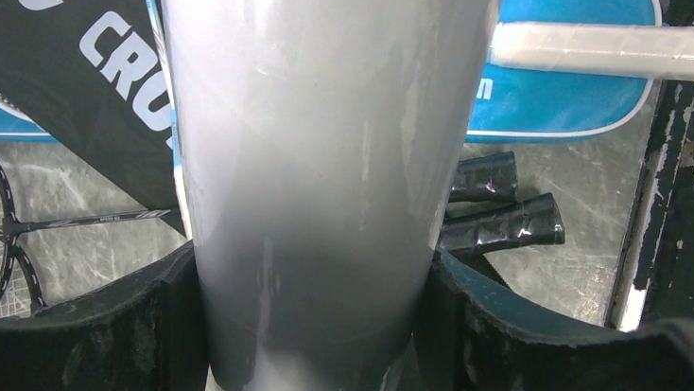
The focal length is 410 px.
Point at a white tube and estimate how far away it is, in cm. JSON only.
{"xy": [634, 51], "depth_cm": 21.3}
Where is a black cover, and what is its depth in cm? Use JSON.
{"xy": [13, 26], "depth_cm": 35.8}
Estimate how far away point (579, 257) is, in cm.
24.8
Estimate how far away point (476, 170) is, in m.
0.24
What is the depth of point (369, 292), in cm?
8.4
